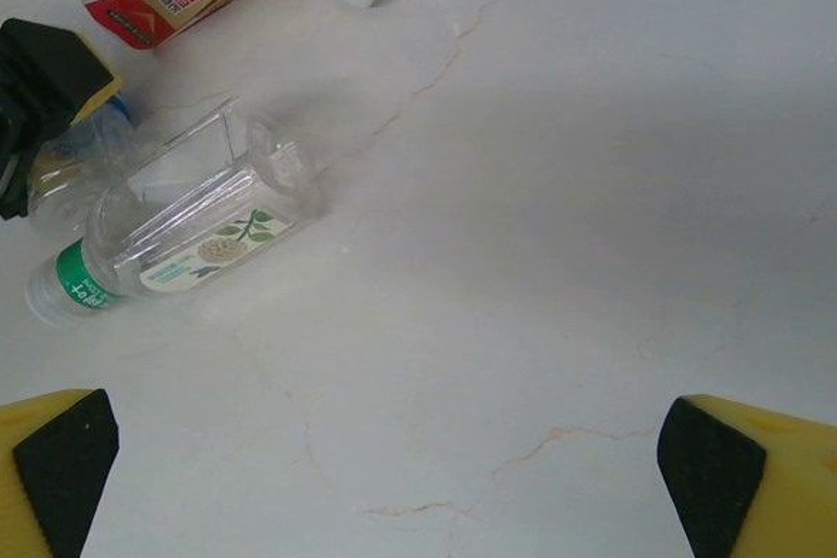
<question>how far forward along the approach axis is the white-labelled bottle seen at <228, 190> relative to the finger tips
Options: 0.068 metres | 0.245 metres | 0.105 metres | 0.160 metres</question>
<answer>0.160 metres</answer>
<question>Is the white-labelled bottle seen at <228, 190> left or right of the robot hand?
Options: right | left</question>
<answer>left</answer>
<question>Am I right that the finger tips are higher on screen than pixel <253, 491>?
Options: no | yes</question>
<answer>yes</answer>
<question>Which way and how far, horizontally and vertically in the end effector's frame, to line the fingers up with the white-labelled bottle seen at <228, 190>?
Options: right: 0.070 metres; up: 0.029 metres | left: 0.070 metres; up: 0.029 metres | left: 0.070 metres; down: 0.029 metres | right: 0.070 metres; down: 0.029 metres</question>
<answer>left: 0.070 metres; down: 0.029 metres</answer>
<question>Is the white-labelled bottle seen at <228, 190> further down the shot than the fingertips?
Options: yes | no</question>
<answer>no</answer>
